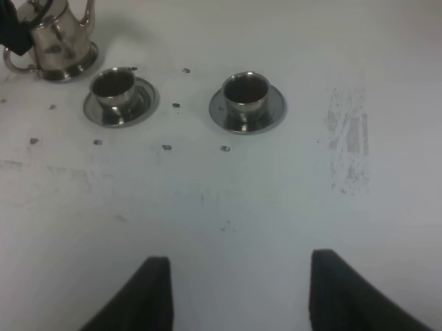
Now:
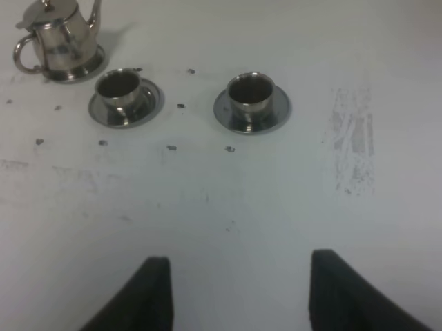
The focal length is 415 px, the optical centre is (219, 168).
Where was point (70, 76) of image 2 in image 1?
[64, 75]
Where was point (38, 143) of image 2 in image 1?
[32, 142]
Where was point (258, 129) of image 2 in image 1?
[254, 128]
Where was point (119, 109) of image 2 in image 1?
[114, 108]
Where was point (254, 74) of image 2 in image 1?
[249, 73]
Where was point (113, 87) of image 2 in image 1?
[108, 86]
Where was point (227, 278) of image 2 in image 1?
[223, 278]
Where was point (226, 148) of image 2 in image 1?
[221, 148]
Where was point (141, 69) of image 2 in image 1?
[136, 69]
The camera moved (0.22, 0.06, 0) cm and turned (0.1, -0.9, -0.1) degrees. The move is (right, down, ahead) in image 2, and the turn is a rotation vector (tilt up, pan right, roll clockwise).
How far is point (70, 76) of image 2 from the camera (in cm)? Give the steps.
Same point in image 1: (64, 75)
Lens distortion: small
Without the rotation = (64, 75) rotated by (-0.1, 0.9, 0.1) degrees = (72, 76)
Parallax in x = 72 - 70 = 2 px, too small to triangulate
Depth ≈ 59.3 cm
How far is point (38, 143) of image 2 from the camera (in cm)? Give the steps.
Same point in image 1: (32, 142)
Lens distortion: small
Without the rotation = (32, 142) rotated by (-0.1, 0.9, 0.1) degrees = (40, 143)
Parallax in x = 40 - 38 = 2 px, too small to triangulate
Depth ≈ 52.6 cm
